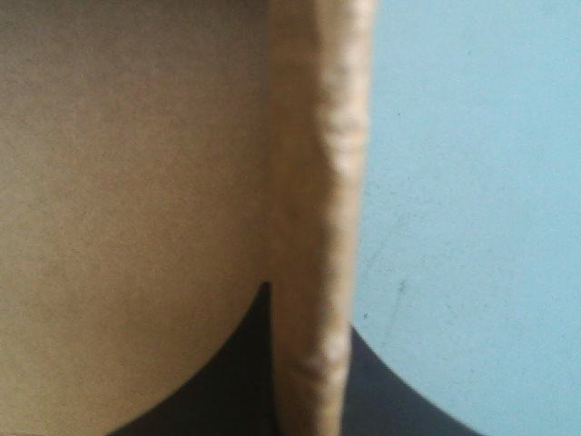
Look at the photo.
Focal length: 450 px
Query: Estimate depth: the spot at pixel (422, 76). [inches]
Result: Looks like 15.5 inches.
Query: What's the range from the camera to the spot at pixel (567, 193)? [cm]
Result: 38.2 centimeters, roughly.
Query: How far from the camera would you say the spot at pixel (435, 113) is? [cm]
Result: Close to 38.9 centimeters.
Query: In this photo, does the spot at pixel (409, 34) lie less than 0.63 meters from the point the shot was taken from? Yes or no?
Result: yes
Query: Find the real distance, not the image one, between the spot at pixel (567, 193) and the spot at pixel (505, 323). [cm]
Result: My estimate is 12.4 centimeters.
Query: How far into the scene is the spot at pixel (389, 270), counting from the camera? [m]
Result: 0.362 meters from the camera.
